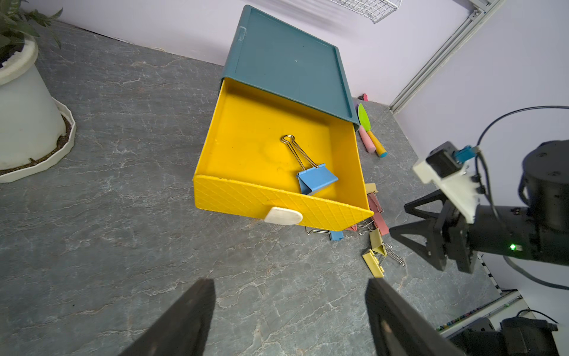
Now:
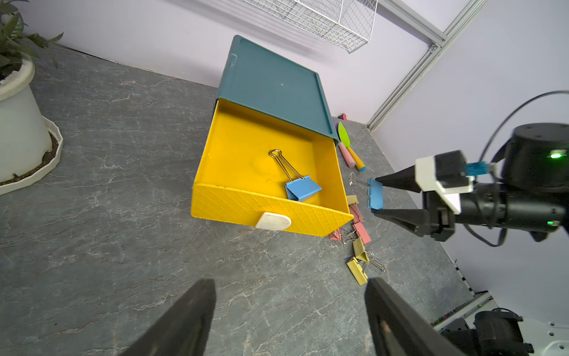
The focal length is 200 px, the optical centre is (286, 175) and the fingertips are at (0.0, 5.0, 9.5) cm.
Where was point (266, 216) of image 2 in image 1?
[275, 211]
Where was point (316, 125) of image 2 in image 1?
[334, 108]
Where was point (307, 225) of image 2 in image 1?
[321, 220]
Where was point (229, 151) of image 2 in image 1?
[237, 136]
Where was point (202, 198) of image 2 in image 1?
[204, 190]
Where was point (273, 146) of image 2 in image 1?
[285, 131]
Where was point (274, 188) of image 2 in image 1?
[286, 177]
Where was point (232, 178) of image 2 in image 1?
[240, 166]
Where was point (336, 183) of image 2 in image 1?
[354, 173]
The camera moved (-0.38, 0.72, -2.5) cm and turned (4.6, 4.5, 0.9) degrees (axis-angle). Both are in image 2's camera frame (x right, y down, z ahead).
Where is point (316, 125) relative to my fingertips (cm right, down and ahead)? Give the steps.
Same point in image 1: (334, 108)
Lens distortion: small
Without the rotation = (334, 108) rotated by (-4.6, -4.5, -0.9) degrees = (316, 126)
Disparity in y = 126 - 125 = 1 px, too small to triangulate
Depth ~ 30.7 cm
Right of the camera ~ 4.6 cm
Down from the camera ~ -7.1 cm
From the fingertips = (right, down, depth) - fingertips = (4.6, -7.1, 30.7) - (0.0, 5.0, 9.5) = (4.6, -12.1, 21.2) cm
Is that point where the fingertips would close? no
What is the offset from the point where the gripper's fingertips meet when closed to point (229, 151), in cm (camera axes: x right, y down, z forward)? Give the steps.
Same point in image 1: (237, 136)
Lens distortion: small
Without the rotation = (237, 136) rotated by (-4.6, -4.5, -0.9) degrees = (220, 153)
Disparity in x = 220 - 229 = -9 px, too small to triangulate
Depth ~ 28.2 cm
Right of the camera ~ -8.1 cm
Down from the camera ~ -3.2 cm
From the fingertips = (right, down, depth) - fingertips = (-8.1, -3.2, 28.2) - (0.0, 5.0, 9.5) = (-8.1, -8.2, 18.7) cm
Is that point where the fingertips would close? no
